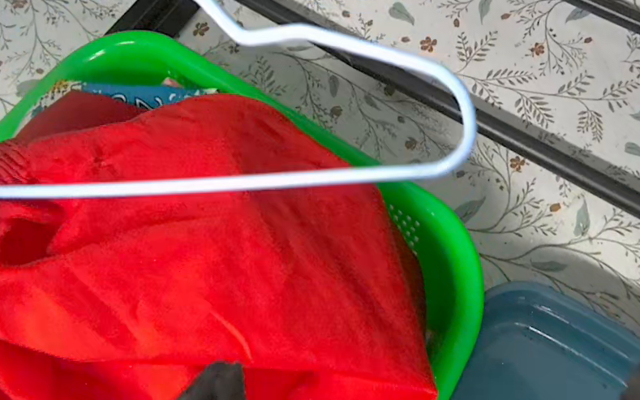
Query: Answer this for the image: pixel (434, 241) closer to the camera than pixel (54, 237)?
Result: no
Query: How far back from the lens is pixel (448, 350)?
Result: 343 millimetres
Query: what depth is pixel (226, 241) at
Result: 273 millimetres
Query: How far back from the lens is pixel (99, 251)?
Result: 265 millimetres
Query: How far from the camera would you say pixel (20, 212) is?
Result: 304 millimetres
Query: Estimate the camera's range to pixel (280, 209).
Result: 290 millimetres
